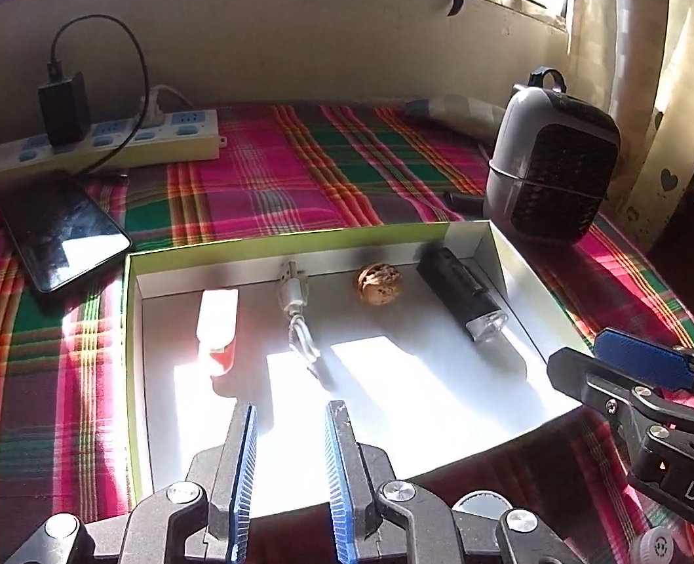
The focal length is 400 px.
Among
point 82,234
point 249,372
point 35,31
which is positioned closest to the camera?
point 249,372

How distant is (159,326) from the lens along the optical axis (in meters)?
0.207

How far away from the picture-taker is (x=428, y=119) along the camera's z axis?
0.493 m

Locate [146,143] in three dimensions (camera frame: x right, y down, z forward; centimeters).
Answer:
(-17.8, -13.1, 32.1)

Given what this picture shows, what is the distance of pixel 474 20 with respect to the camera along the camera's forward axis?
0.482 meters

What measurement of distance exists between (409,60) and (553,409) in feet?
1.576

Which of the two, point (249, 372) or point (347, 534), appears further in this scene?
point (249, 372)

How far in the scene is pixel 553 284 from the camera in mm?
304

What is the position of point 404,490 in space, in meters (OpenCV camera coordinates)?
(0.014, 0.045, 0.079)

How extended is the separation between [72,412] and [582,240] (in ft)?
1.496

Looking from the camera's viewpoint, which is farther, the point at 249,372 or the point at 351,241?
the point at 351,241

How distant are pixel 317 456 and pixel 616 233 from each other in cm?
44.5

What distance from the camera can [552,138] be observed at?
0.266 metres

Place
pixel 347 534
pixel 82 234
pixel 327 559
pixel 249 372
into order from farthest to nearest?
pixel 82 234, pixel 249 372, pixel 327 559, pixel 347 534

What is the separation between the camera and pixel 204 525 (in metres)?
0.068

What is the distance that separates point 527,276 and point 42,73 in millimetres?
533

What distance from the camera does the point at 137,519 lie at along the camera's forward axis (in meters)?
0.060

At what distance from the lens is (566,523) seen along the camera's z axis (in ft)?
0.538

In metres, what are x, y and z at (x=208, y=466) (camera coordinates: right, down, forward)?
(-0.031, 0.043, 0.083)

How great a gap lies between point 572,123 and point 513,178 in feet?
0.223

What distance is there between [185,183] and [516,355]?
28.7 cm

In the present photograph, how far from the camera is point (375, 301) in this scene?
0.234 m

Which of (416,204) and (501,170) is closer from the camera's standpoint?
(501,170)
